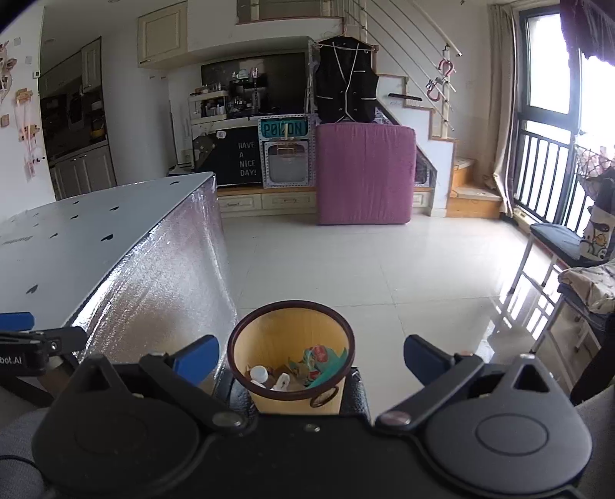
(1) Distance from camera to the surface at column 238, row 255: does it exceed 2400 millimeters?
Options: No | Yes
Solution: No
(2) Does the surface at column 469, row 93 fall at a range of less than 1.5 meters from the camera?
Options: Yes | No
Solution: No
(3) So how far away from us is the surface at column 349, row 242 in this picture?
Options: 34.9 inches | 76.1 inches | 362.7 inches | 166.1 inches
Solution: 76.1 inches
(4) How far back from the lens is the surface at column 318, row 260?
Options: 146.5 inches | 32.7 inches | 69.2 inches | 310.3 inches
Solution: 69.2 inches
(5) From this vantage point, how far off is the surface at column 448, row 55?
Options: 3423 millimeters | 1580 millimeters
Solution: 1580 millimeters
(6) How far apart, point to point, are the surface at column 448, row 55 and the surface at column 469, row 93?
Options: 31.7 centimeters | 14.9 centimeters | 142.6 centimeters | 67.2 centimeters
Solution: 67.2 centimeters
